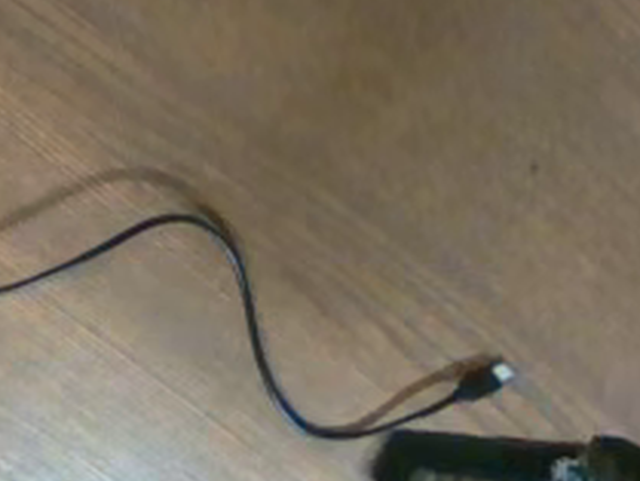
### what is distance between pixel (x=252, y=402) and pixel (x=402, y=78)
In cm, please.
14.8 cm.

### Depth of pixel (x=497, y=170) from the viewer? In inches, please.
17.3 in.

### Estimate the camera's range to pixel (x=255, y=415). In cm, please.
43.1 cm.

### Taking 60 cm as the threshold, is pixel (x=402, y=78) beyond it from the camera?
No.

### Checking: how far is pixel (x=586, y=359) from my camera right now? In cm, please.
47.6 cm.

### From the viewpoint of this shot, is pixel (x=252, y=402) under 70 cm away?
Yes.

